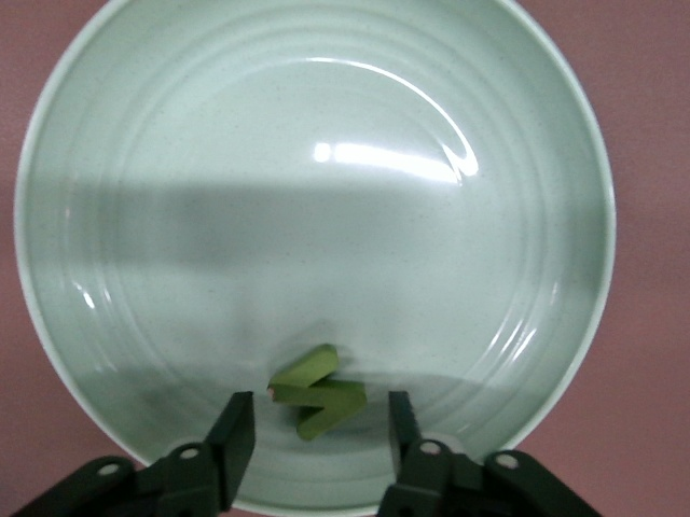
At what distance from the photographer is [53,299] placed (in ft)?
0.466

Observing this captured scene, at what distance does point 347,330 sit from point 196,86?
0.105 meters

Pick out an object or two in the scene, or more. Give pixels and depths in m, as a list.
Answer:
- green angular letter (319,391): 0.160 m
- pale mint-green plate (323,215): 0.156 m

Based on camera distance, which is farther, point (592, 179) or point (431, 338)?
point (431, 338)

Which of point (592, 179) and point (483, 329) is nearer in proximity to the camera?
point (592, 179)

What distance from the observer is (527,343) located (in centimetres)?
15.3

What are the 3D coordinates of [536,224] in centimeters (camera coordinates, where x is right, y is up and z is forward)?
(6.9, 1.3, 15.2)

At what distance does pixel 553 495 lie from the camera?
0.305 ft

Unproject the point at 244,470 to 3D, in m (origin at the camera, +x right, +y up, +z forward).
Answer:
(-0.035, -0.071, 0.140)

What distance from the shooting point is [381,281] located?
0.160 metres

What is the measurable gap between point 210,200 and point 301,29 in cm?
6.8

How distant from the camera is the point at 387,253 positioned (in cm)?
15.9

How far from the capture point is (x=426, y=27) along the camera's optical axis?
0.139 metres

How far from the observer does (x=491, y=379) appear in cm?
15.7

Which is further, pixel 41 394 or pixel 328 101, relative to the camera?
pixel 41 394

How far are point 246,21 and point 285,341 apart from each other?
0.379ft

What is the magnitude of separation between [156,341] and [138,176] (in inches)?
2.47

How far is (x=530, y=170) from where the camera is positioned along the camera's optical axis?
14.9cm
